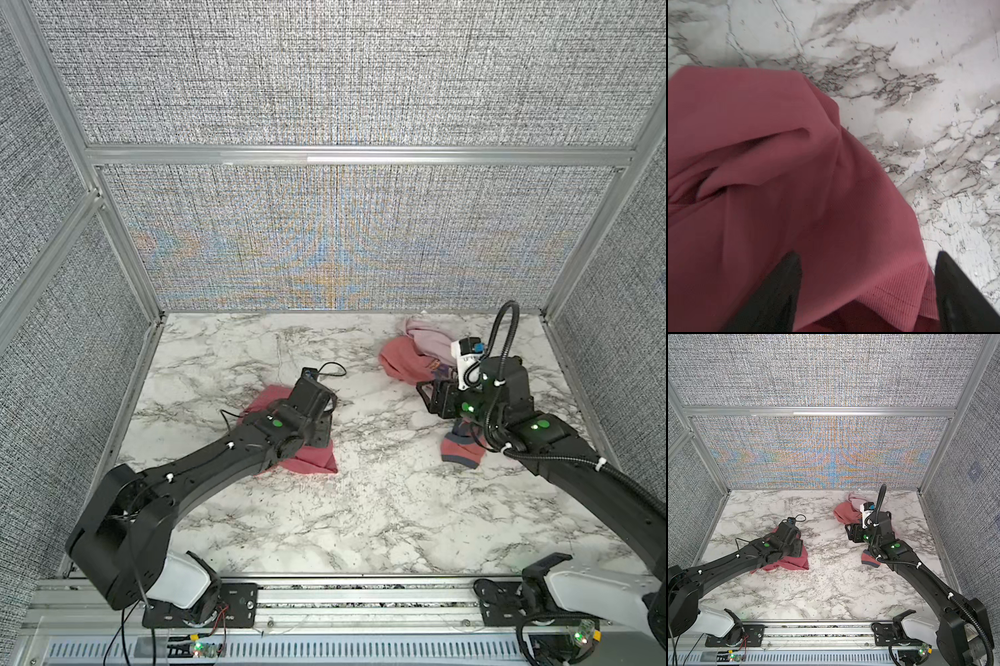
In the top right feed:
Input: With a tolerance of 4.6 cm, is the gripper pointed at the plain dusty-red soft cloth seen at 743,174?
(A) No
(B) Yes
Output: A
